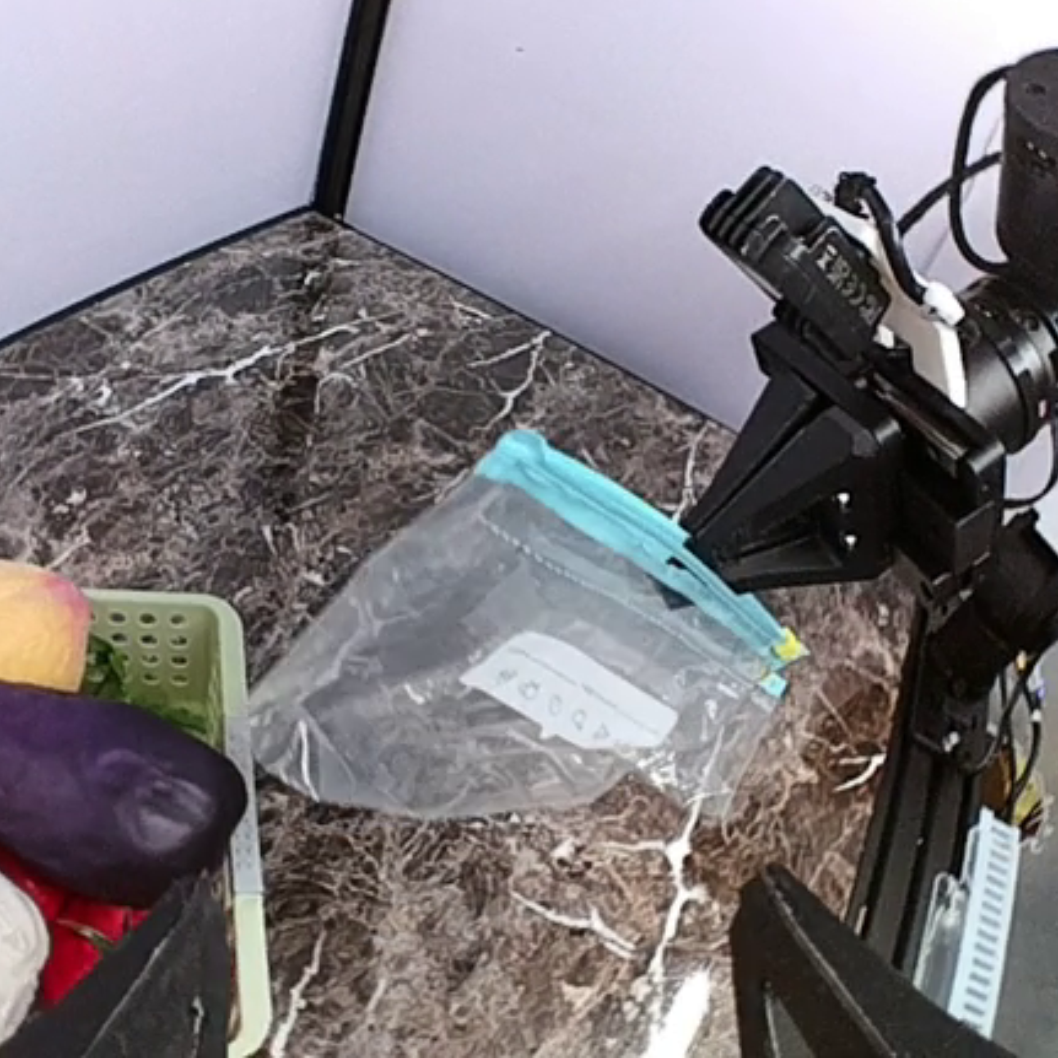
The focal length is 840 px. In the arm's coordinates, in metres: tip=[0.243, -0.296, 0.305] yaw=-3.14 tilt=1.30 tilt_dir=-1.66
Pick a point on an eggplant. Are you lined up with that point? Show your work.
Eggplant: at (101, 794)
Where the gripper would land, going straight down: below the image
Offset right in the image ≈ -0.080 m
Offset up in the image ≈ 0.083 m
Image right, in the arm's axes = (cos(yaw), sin(yaw)) = (cos(-3.14), sin(-3.14)) = (-1.000, -0.002)
Image up, in the arm's axes = (-sin(yaw), cos(yaw)) = (0.002, -1.000)
Move = offset right × image right + offset up × image up = -0.080 × (-1.000, -0.002) + 0.083 × (0.002, -1.000) = (0.080, -0.083) m
New position = tip + move = (0.243, -0.296) + (0.080, -0.083) = (0.323, -0.379) m
Length of the move = √(0.080² + (-0.083)²) = 0.115 m
Lined up (within 0.02 m)? 0.115 ≥ 0.02, so no
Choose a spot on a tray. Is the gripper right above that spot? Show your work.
Tray: at (177, 639)
Where the gripper would land, going straight down: below the image
Offset right in the image ≈ -0.080 m
Offset up in the image ≈ 0.209 m
Image right, in the arm's axes = (cos(yaw), sin(yaw)) = (cos(-3.14), sin(-3.14)) = (-1.000, -0.002)
Image up, in the arm's axes = (-sin(yaw), cos(yaw)) = (0.002, -1.000)
Move = offset right × image right + offset up × image up = -0.080 × (-1.000, -0.002) + 0.209 × (0.002, -1.000) = (0.080, -0.209) m
New position = tip + move = (0.243, -0.296) + (0.080, -0.209) = (0.323, -0.505) m
Length of the move = √(0.080² + (-0.209)²) = 0.224 m
Lined up (within 0.02 m)? 0.224 ≥ 0.02, so no
